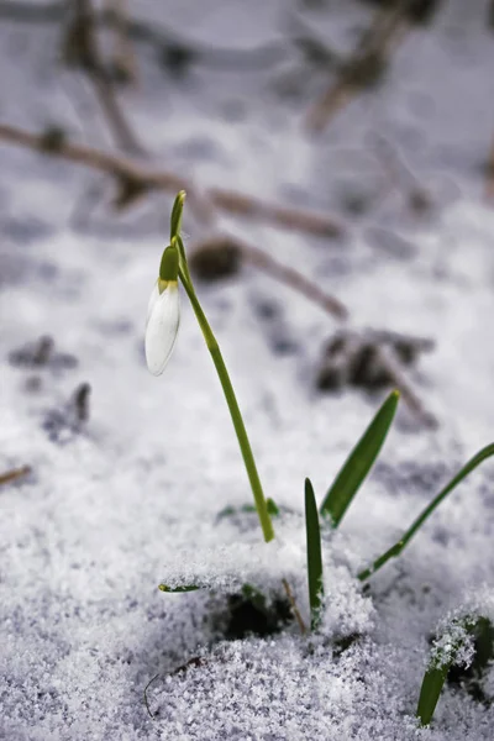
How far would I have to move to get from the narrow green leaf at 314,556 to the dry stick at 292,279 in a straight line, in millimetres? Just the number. 148
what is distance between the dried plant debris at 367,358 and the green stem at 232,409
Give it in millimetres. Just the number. 104
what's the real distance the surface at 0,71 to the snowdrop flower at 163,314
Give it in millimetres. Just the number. 289
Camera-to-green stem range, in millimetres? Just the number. 214
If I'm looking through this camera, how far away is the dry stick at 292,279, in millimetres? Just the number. 345
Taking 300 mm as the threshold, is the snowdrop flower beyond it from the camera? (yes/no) no
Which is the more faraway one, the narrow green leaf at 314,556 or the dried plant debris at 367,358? dried plant debris
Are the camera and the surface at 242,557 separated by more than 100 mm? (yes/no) yes
